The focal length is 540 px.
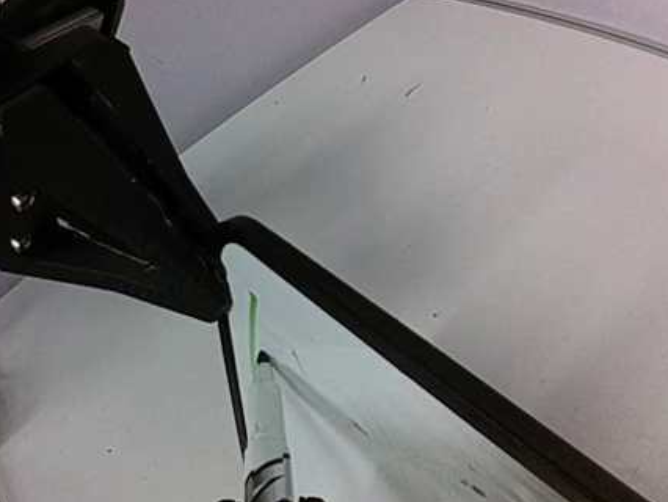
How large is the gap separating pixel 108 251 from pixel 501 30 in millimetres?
543

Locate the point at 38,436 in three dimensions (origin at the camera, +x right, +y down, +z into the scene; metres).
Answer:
(-0.226, 0.146, 0.358)

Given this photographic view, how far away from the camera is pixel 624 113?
1.387 ft

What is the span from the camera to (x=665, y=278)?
31.6 centimetres

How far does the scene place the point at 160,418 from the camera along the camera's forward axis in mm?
347

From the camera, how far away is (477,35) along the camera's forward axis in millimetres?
562

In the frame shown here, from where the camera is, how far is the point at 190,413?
13.56 inches

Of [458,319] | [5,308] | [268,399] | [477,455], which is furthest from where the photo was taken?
[5,308]

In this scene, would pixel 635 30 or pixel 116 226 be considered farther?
pixel 635 30

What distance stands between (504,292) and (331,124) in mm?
255

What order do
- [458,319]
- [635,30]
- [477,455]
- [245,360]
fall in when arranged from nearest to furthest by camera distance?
1. [477,455]
2. [245,360]
3. [458,319]
4. [635,30]

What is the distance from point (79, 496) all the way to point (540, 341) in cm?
32.2

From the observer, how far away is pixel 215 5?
20.58 inches

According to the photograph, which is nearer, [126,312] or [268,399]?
[268,399]

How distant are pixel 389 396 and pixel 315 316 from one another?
0.02 metres

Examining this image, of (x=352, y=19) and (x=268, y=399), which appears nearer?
(x=268, y=399)

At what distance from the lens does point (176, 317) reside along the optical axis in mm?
404

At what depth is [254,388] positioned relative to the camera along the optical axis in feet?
0.42

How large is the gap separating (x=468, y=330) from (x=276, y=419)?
24.1 centimetres

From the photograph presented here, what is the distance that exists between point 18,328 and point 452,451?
47.7 cm

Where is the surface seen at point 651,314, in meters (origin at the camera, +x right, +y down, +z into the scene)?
(0.203, 0.040, 0.303)

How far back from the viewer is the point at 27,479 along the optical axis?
33.4cm

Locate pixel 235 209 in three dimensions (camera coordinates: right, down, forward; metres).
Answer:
(-0.086, -0.037, 0.471)
